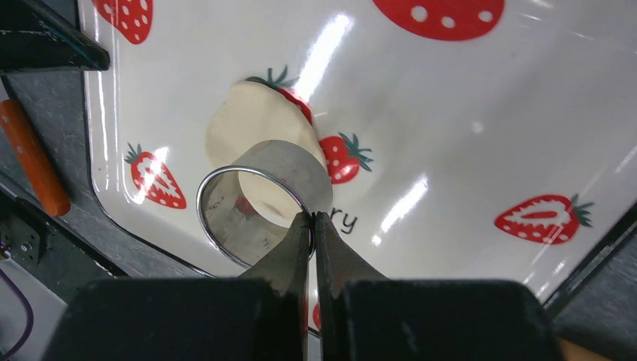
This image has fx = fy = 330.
depth to pixel (x=102, y=42) (m) = 0.241
pixel (x=541, y=288) distance from viewpoint (m) = 0.195
pixel (x=246, y=59) depth from viewpoint (m) = 0.206
